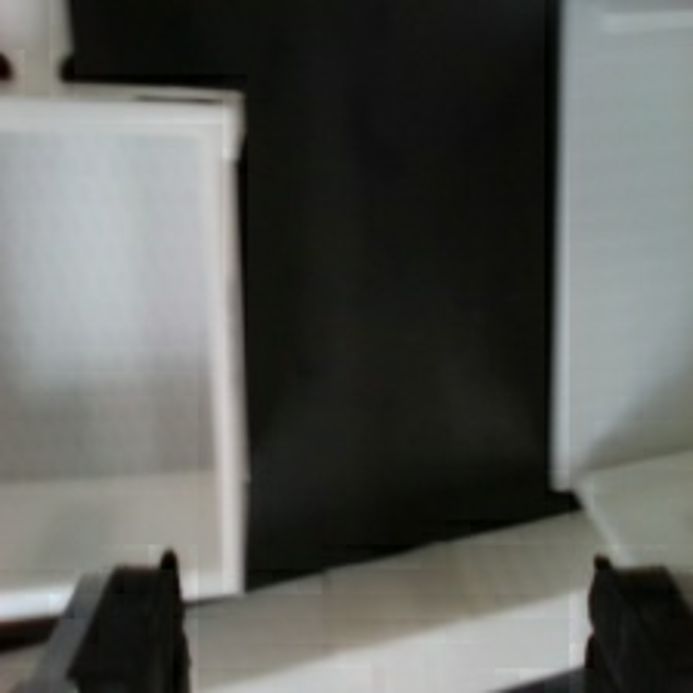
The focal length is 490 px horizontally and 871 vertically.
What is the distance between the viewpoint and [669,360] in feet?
0.69

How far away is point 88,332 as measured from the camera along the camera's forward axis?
0.17 m

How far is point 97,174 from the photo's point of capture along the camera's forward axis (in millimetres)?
165

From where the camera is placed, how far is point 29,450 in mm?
177

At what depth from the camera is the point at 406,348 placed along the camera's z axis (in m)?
0.19

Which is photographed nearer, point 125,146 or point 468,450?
point 125,146

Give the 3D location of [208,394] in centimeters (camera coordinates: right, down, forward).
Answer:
(-5.3, 1.1, 18.3)

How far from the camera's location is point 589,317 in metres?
0.20

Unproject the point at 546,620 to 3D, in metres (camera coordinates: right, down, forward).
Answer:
(0.075, 0.060, 0.188)

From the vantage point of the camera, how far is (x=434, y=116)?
17.9 centimetres

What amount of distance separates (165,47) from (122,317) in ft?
0.18

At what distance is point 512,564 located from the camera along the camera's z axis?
20.1cm

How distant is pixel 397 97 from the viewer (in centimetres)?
17.6

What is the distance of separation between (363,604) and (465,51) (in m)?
0.12

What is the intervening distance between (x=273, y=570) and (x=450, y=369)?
0.09 metres

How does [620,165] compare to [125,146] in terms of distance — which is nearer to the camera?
[125,146]

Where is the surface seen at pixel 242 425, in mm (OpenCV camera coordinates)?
(-42, 18, 188)

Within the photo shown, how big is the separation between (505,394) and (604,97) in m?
0.07

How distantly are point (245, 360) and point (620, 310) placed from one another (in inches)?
6.01

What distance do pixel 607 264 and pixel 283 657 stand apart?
0.15 metres
